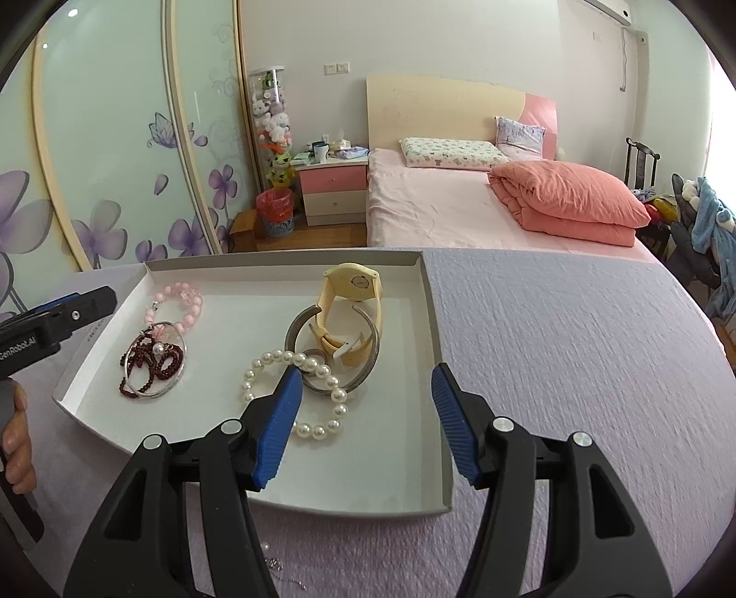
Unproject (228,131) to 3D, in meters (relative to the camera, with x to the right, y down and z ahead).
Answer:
(-0.899, -1.083, 1.446)

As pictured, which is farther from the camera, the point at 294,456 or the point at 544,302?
the point at 544,302

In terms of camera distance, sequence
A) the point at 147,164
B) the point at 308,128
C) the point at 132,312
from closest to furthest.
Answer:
the point at 132,312 < the point at 147,164 < the point at 308,128

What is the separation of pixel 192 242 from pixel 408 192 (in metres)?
1.12

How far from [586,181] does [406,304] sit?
1161 mm

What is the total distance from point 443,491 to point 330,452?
0.232 feet

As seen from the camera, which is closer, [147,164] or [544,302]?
[544,302]

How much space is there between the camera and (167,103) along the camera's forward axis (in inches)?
33.26

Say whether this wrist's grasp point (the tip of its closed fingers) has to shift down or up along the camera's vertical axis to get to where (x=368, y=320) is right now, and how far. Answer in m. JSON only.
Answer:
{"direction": "up", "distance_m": 0.022}

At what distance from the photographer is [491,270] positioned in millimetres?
281

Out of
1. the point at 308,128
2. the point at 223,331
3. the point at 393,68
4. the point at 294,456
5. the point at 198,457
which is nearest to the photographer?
the point at 198,457

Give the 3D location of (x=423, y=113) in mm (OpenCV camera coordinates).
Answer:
(391, -1288, 1641)

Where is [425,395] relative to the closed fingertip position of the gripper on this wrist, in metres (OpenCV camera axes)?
(0.037, 0.027, 0.046)

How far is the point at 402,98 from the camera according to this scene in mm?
1583

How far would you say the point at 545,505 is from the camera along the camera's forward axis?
0.357ft

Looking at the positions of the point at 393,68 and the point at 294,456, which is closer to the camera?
the point at 294,456

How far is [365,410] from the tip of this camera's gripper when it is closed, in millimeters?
54

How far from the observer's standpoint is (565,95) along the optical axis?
1418mm

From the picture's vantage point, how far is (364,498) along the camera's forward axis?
0.13 metres

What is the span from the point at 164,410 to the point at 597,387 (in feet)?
1.11

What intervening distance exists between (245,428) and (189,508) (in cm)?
12.6

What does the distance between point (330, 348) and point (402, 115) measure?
1.99 meters

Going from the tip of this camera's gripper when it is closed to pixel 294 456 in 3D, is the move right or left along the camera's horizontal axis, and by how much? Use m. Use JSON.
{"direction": "left", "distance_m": 0.045}

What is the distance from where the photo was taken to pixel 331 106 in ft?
5.49

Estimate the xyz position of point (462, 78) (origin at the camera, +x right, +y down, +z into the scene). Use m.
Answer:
(0.679, -1.576, 1.489)

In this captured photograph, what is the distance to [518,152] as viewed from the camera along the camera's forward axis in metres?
1.58

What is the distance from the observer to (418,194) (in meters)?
1.21
